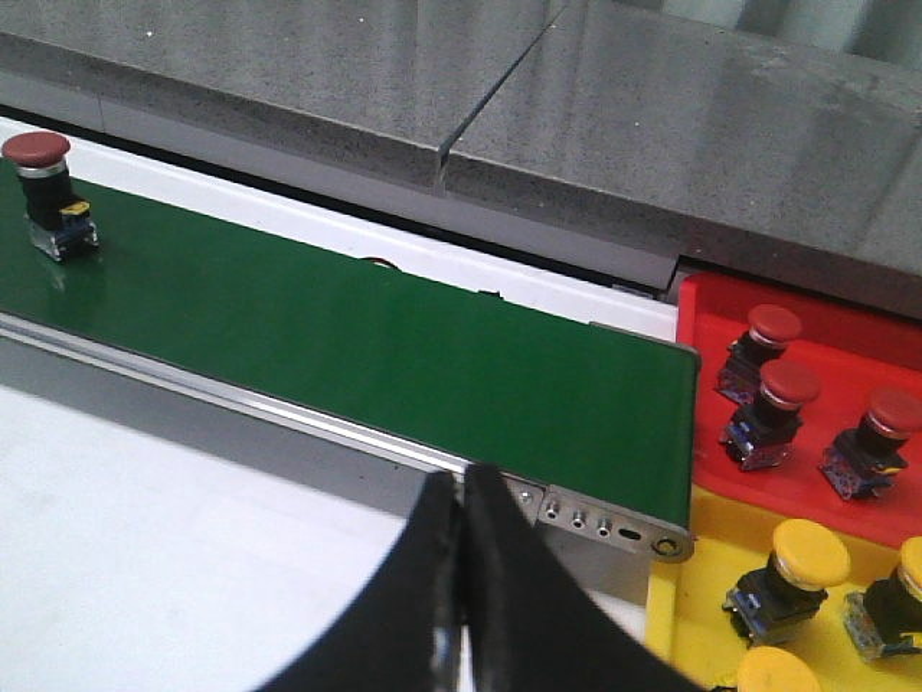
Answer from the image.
Query: Would you agree or disagree that, from the camera's view, the yellow button at 814,561 is not on the gripper's left?
Result: agree
Query: If the robot's leftward approach in the camera view was meant to end in line with the yellow button at 814,561, which error did it make, stopped short or overshot?
Result: overshot
Query: With sorted(objs, key=lambda o: o.x), would the yellow tray at 689,633 appear before or after a detection at the image's centre column?
Result: after
